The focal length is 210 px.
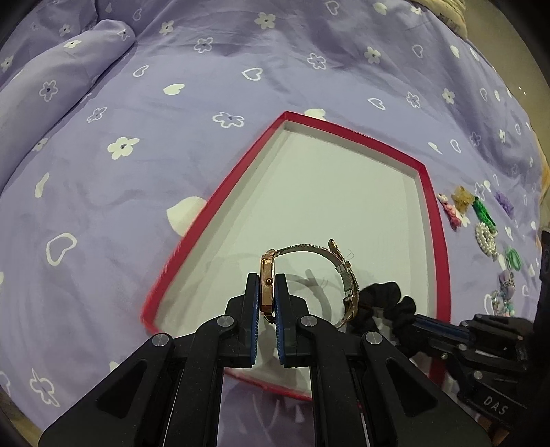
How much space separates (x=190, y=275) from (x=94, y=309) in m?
0.087

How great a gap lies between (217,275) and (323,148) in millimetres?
205

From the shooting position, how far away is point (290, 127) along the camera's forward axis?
0.269 m

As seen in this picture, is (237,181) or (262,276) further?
(237,181)

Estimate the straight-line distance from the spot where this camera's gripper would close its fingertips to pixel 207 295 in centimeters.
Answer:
4.6

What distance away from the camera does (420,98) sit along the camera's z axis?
339 millimetres

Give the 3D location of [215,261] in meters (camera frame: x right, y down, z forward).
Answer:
(-0.038, 0.027, 0.157)

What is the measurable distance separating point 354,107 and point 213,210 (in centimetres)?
31.1

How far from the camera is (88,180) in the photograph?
0.179 m

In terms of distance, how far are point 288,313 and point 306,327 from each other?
12 millimetres

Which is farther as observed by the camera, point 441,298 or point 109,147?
point 109,147

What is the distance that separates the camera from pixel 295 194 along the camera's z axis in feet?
0.672

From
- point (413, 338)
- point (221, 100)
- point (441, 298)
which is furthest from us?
point (221, 100)

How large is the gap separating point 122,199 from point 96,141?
13.9 cm

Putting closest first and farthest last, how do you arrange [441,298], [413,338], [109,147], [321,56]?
1. [413,338]
2. [441,298]
3. [109,147]
4. [321,56]

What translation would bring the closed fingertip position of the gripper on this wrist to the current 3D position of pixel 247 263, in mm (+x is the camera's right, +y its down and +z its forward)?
(-13, -7, 28)

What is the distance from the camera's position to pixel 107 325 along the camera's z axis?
11.0 centimetres

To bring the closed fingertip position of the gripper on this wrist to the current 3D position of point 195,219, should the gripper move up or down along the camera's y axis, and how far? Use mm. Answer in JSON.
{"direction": "up", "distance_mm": 41}

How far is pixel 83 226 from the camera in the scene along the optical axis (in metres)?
0.151

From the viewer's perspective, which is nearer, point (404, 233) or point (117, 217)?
point (117, 217)

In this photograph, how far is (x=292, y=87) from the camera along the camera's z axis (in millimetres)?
312

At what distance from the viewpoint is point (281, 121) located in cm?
26.3

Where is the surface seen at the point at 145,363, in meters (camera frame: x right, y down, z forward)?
(-0.040, 0.046, 0.052)

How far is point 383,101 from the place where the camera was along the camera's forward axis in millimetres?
326

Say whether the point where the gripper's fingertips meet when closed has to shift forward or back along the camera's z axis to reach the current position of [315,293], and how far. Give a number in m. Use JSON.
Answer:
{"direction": "forward", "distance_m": 0.019}

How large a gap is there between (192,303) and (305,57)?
456 mm

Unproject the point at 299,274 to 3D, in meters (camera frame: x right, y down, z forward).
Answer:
(0.026, 0.036, 0.158)
